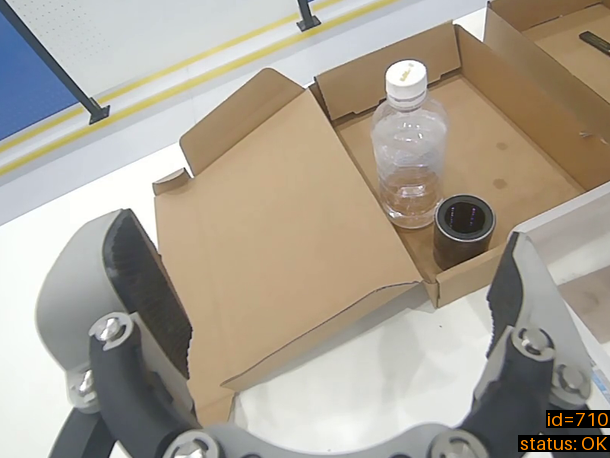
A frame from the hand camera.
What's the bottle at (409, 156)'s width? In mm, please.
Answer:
64mm
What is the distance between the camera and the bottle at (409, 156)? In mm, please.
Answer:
307mm
